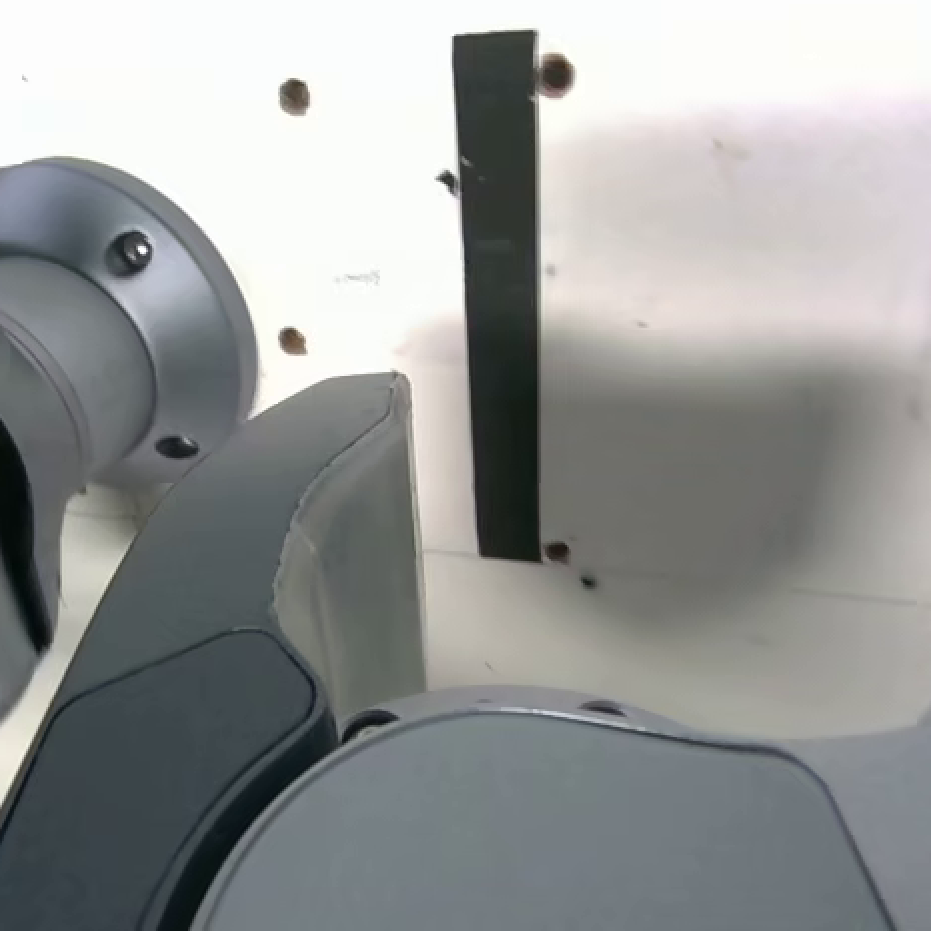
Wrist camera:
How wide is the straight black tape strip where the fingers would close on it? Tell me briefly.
2 cm wide.
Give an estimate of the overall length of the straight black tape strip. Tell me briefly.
15 cm end to end.
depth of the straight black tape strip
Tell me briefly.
21 cm from the camera.
